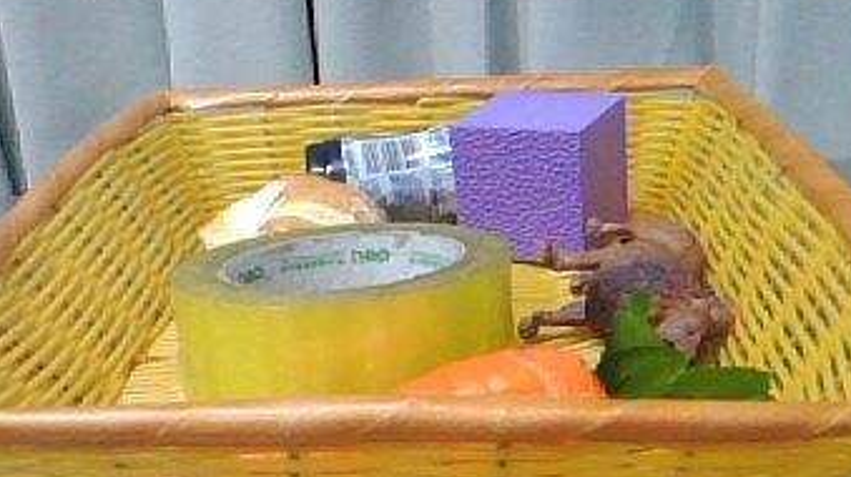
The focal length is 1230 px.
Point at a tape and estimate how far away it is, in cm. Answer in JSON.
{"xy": [347, 310], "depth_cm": 35.3}
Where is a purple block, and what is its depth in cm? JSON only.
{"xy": [543, 169], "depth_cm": 51.6}
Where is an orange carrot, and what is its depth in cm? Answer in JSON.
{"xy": [500, 375], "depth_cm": 32.8}
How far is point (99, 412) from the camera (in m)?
0.265
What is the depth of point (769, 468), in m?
0.278
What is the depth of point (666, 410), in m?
0.258
